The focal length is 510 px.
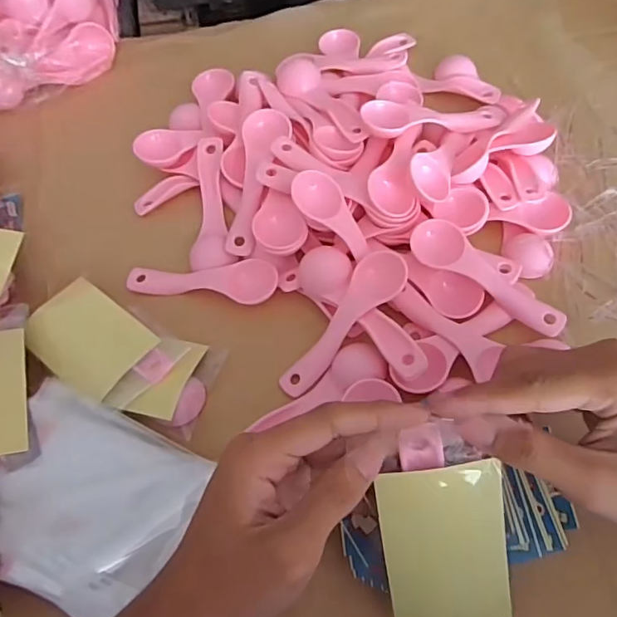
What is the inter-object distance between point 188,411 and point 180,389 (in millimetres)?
16

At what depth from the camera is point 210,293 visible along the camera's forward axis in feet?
1.213

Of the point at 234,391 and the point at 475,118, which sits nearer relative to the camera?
the point at 234,391

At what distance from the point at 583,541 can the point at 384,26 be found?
459mm

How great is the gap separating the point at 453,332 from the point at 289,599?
0.193 metres

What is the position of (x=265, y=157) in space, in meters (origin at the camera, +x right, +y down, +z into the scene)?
(-0.030, -0.108, 0.376)

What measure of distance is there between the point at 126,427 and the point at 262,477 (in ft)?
0.451

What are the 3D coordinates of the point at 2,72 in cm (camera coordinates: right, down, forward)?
(-25.0, -19.3, 45.1)

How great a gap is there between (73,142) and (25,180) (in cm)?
5.4

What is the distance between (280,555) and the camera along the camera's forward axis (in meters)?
0.195

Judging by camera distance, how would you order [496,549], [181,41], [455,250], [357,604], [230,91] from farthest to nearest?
1. [181,41]
2. [230,91]
3. [455,250]
4. [357,604]
5. [496,549]

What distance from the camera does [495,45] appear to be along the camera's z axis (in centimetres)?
45.7

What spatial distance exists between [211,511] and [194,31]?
1.539ft

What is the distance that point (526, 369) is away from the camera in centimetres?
20.9

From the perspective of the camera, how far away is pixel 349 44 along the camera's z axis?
1.518ft

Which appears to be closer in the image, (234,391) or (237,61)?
(234,391)

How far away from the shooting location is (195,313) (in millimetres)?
360

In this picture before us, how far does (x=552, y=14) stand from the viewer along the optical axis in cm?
46.2

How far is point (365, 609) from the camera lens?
0.876 ft

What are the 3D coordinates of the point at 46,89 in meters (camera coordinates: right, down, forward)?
(-0.229, -0.191, 0.478)

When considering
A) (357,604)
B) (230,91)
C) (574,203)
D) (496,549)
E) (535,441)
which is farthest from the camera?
(230,91)

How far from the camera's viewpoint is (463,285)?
0.332 m
